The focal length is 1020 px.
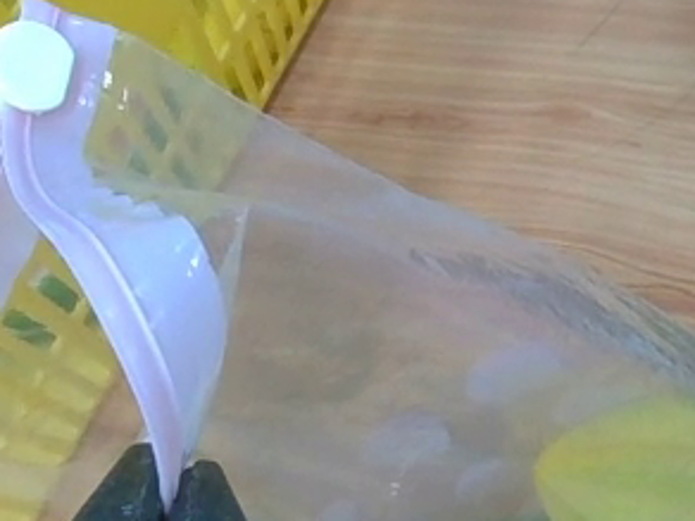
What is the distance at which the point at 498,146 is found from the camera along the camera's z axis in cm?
45.8

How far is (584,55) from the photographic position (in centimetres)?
46.6

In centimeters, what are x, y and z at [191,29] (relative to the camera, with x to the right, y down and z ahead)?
(-6.0, -8.7, 39.2)

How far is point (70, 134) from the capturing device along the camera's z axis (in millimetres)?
164

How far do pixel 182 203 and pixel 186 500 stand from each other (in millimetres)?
63

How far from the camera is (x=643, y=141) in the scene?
1.454 ft

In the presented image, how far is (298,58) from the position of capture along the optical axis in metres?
0.50

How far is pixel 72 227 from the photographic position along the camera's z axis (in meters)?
0.15

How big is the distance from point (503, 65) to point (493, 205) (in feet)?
0.23

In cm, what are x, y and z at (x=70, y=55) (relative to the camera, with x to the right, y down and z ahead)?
(-4.6, -3.3, 16.6)

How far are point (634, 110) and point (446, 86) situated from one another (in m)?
0.08

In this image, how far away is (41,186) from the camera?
0.511 feet

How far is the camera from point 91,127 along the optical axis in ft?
0.55

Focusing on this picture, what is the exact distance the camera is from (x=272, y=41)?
463 mm

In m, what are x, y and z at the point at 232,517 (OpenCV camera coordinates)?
(-0.013, 0.029, 0.113)

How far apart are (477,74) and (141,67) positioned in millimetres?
315
